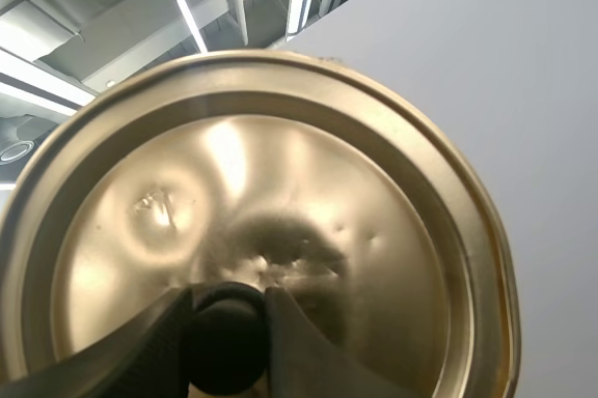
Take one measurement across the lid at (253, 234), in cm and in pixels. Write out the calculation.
Physical span ≈ 16.7 cm
Endpoints: (11, 201), (512, 270)
Span in pixels = √((512 - 11)² + (270 - 201)²) = 506 px
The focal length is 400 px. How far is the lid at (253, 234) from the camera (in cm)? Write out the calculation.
Distance = focal length · physical span / span in pixels = 400 · 16.7 / 506 = 13.2 cm
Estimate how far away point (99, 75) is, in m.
3.200
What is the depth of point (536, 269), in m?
0.397
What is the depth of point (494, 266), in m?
0.130
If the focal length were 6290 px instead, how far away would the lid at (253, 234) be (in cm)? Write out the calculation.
Distance = focal length · physical span / span in pixels = 6290 · 16.7 / 506 = 207.6 cm
